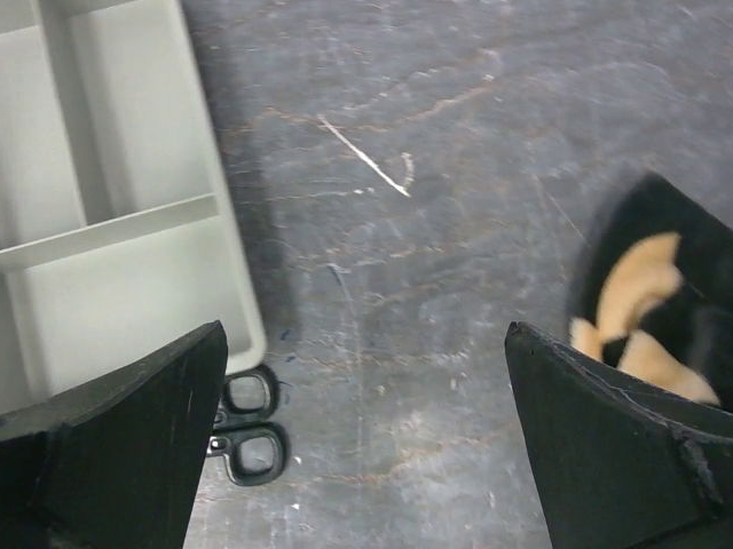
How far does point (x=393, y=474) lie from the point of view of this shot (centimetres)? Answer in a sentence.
Looking through the camera, point (x=393, y=474) is about 26.5 centimetres away.
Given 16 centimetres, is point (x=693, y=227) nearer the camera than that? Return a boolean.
false
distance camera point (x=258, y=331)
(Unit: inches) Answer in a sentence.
The camera sees point (x=258, y=331) at a depth of 9.4 inches.
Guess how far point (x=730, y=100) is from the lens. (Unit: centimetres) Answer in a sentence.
The camera is separated from point (x=730, y=100) by 29.1 centimetres.
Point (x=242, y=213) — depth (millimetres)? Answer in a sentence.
The estimated depth of point (x=242, y=213) from the camera is 280 millimetres.
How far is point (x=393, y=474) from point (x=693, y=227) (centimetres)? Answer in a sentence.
The real-world distance between point (x=393, y=474) and point (x=693, y=227) is approximately 21.1 centimetres.
